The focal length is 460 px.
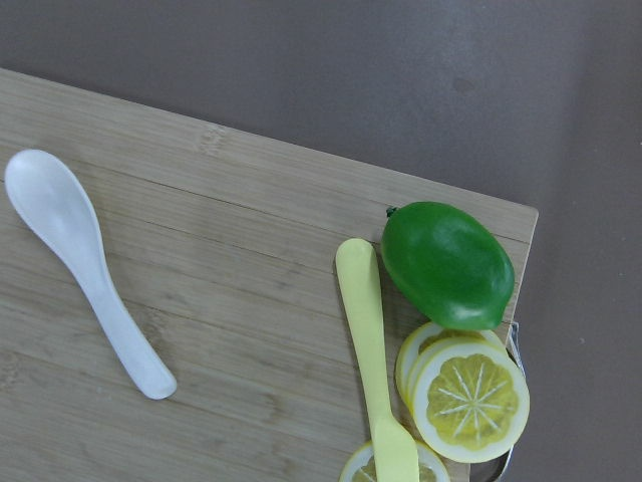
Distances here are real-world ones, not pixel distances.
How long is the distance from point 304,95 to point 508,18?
0.431 feet

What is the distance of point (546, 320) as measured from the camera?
26.4cm

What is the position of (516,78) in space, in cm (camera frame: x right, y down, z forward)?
(11.5, -9.6, 27.6)

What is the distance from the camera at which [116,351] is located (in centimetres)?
24.1

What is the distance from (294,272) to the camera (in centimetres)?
25.7

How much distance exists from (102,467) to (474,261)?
0.23 m

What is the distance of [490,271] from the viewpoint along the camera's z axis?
20.7 cm

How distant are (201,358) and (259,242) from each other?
7.1cm

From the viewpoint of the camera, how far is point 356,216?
258 mm

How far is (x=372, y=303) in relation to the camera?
24.5 centimetres

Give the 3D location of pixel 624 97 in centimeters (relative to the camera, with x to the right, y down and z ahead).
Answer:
(17.8, -8.4, 27.3)

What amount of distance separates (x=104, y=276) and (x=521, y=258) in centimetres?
22.2

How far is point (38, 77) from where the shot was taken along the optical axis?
27.1 centimetres

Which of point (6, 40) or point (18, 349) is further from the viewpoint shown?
point (6, 40)

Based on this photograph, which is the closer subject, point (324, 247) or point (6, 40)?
point (324, 247)

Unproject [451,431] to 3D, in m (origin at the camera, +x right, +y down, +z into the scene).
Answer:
(0.064, 0.095, 0.230)

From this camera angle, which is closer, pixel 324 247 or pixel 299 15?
pixel 324 247

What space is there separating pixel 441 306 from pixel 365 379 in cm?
6.1

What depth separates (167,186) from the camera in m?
0.26

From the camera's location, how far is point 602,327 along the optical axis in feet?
0.86

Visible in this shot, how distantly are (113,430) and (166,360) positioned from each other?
0.05 meters
